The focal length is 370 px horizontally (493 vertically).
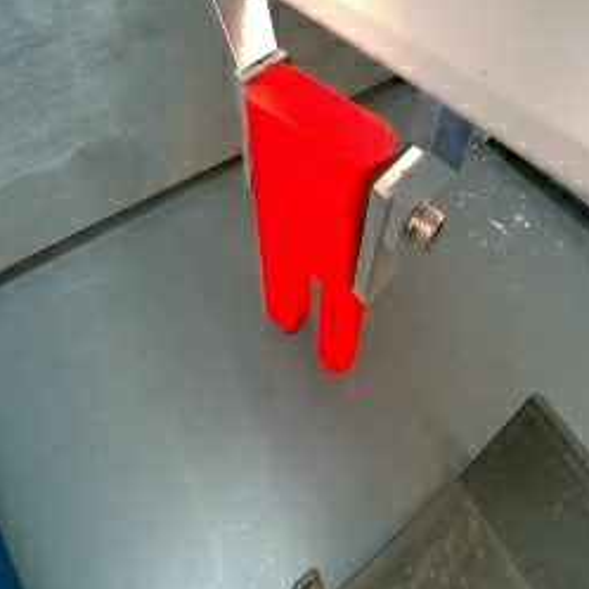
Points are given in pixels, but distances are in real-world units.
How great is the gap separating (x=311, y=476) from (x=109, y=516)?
9.1 cm

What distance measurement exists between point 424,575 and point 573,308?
0.456 feet

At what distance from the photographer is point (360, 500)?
160 millimetres

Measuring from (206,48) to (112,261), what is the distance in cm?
12.6

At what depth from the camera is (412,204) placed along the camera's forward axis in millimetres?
100

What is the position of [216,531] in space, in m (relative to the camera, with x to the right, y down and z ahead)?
(-0.033, 0.076, 0.158)

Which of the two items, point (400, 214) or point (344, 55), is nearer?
point (400, 214)

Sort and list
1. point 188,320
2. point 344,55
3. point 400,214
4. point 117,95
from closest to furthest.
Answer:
point 400,214, point 188,320, point 117,95, point 344,55

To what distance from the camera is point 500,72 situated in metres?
0.06

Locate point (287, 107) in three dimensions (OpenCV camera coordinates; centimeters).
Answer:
(-0.2, -4.6, 12.1)

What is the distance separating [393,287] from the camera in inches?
8.37

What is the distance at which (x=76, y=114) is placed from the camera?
0.759 ft

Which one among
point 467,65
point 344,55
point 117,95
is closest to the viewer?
point 467,65

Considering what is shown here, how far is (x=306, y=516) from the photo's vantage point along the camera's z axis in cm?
15.8

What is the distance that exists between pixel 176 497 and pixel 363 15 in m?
0.16

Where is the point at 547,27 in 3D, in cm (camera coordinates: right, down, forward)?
(4.0, -3.2, 5.8)

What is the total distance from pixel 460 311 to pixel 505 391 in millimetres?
39

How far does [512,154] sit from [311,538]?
0.23 m

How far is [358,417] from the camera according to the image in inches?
7.01

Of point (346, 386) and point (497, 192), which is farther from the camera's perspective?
point (497, 192)

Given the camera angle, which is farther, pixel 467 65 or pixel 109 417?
pixel 109 417

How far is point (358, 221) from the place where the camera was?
4.74 inches

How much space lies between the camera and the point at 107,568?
0.502 ft
